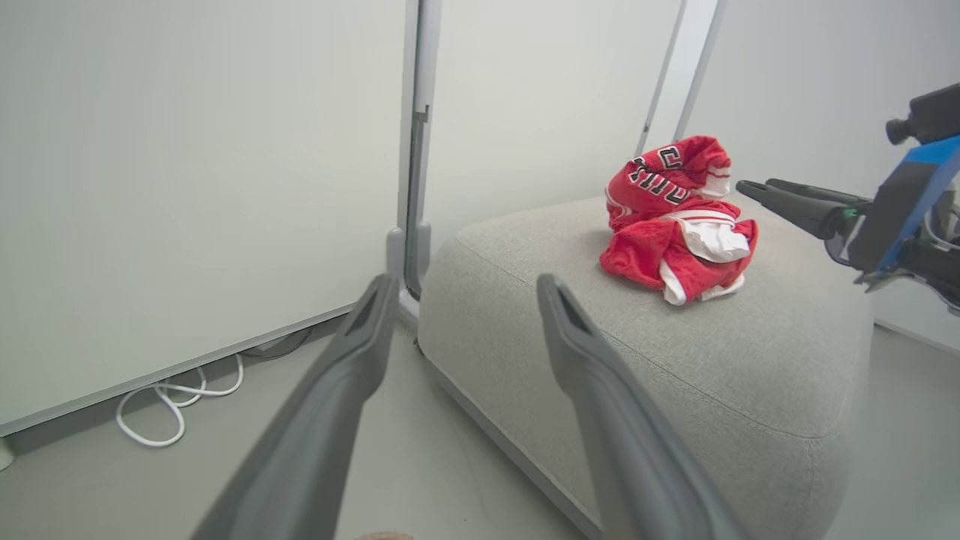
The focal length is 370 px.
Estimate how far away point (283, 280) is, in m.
0.694
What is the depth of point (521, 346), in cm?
46.6
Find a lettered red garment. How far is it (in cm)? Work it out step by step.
Pixel: (681, 246)
Endpoints: (646, 153), (697, 297)
Size in pixels = √((697 - 646)² + (297 - 153)²) = 153 px
Actual size ≈ 18.1 cm
Depth = focal length × actual size / size in pixels = 370 × 18.1 / 153 = 43.8 cm
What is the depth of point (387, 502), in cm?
53.6
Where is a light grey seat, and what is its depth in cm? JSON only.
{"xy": [748, 358], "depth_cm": 35.9}
